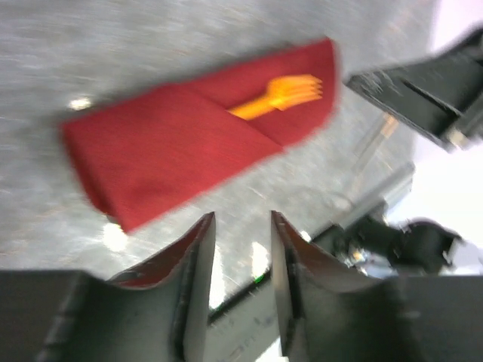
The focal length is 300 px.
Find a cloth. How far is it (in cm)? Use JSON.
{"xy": [146, 152], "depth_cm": 18.9}
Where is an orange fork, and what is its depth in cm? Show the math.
Pixel: (289, 90)
Opposite edges: (270, 80), (279, 109)
Size in the image = sqrt((279 - 270)^2 + (109 - 80)^2) = 30 px
Physical size ≈ 2.7 cm
Depth = focal length * physical size / size in the image = 300 * 2.7 / 30 = 27.0 cm
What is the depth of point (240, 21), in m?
0.252
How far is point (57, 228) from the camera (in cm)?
18.8
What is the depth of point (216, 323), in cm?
32.5
